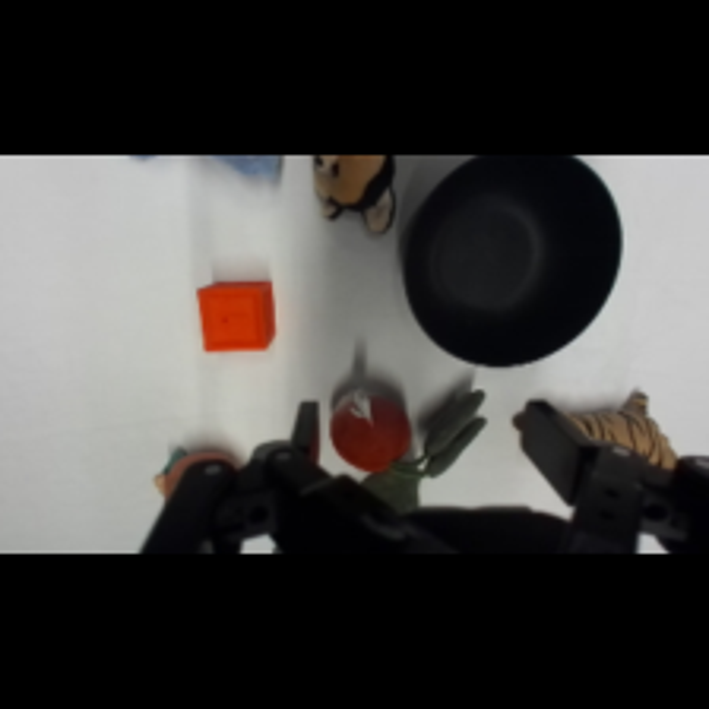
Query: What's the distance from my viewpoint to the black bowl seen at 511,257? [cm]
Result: 36.6 cm
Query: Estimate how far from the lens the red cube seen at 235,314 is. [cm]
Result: 33.1 cm
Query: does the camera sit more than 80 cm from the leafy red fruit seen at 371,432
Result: no
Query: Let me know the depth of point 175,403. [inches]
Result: 16.1 in
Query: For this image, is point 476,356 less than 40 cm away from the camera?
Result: yes
